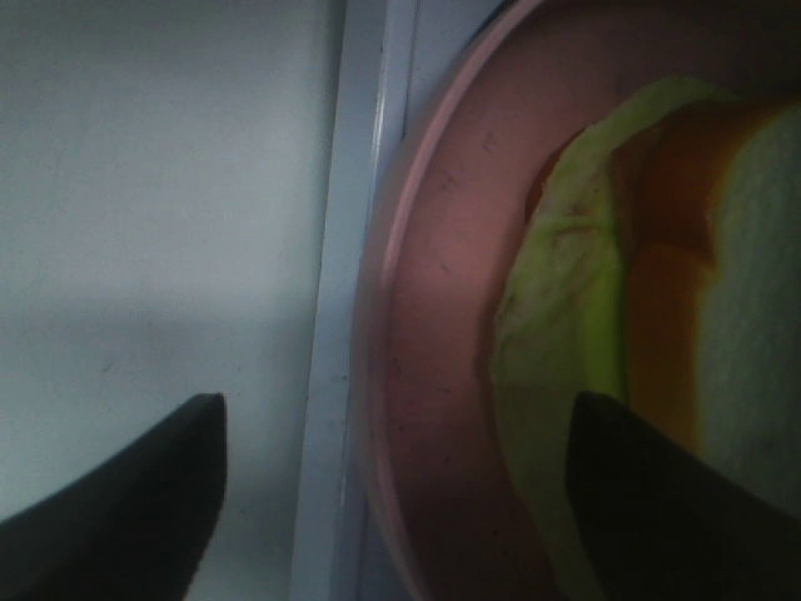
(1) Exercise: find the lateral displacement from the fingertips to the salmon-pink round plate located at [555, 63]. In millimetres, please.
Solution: Right by 39 mm
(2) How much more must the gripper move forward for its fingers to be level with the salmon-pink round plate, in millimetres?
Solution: 60 mm
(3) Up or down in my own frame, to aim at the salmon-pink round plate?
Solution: Up
